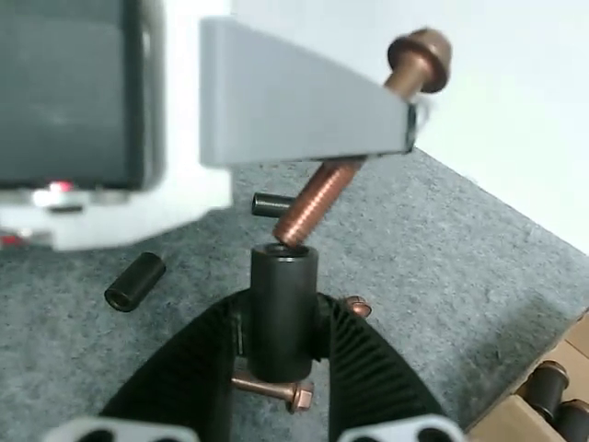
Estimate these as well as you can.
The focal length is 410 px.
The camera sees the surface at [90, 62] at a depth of 6.1 centimetres.
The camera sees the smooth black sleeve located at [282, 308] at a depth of 11.3 centimetres.
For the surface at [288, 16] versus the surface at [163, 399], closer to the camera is the surface at [163, 399].
